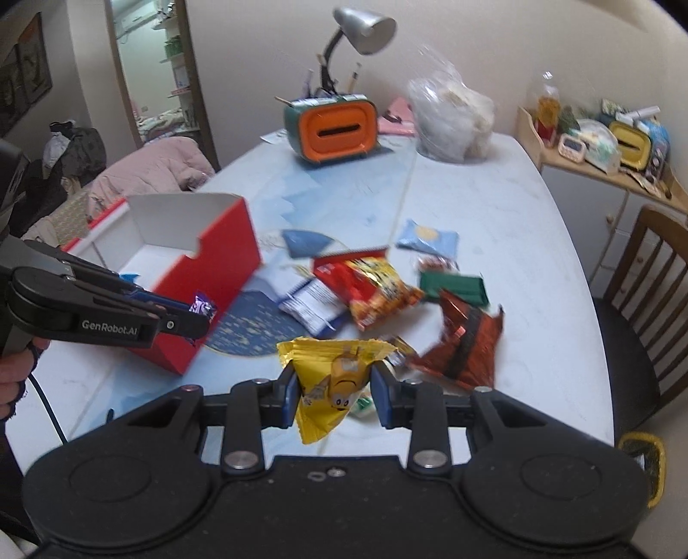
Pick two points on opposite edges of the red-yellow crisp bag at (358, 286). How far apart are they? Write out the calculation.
Physical span ≈ 6.4 cm
Opposite edges: (342, 300), (388, 262)
Apparent span = √((388 - 342)² + (300 - 262)²) = 60 px
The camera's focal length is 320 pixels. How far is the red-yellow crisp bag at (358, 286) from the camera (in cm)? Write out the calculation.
Depth = focal length · physical span / apparent span = 320 · 6.4 / 60 = 34.1 cm
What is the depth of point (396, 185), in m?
0.598
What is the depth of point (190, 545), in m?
0.033
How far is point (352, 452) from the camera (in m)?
0.257
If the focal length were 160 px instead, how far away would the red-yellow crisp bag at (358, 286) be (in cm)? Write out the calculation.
Depth = focal length · physical span / apparent span = 160 · 6.4 / 60 = 17.1 cm
